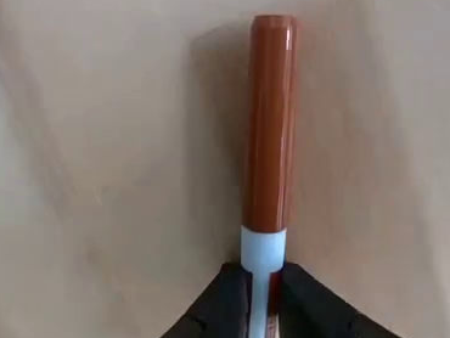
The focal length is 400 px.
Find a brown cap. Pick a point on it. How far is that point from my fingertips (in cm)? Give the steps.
Where the fingertips would meet: at (265, 278), depth ≈ 10.9 cm
Brown cap: at (274, 28), depth ≈ 7.7 cm
Ahead = object depth − fingertip depth = 7.7 − 10.9 = -3.2 cm
Right of the fingertips ≈ -0.1 cm
Down from the fingertips ≈ -5.5 cm
Total distance = √(ahead² + right² + down²) = √((-3.2)² + (-0.1)² + (-5.5)²) = 6.4 cm
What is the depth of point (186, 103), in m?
0.091
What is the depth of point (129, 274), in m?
0.109
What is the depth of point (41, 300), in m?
0.113
